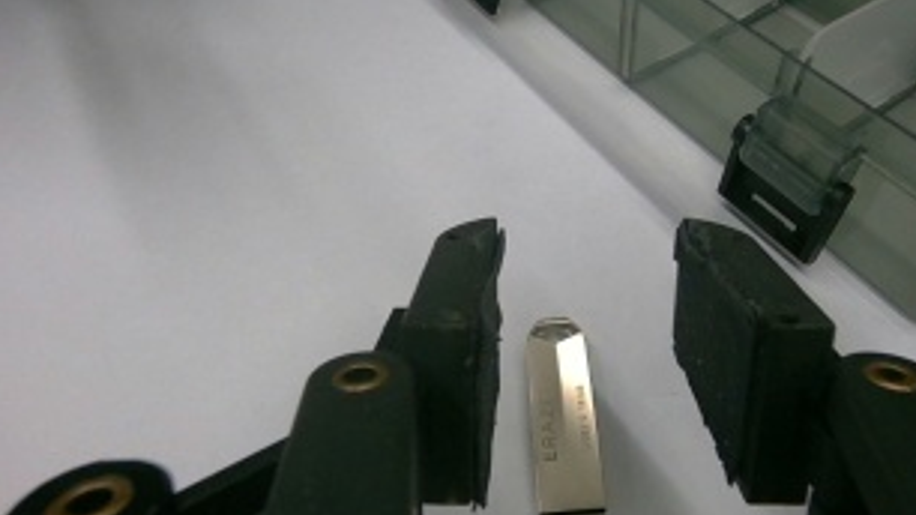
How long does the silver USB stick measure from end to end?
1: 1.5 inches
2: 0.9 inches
1
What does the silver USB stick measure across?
0.5 inches
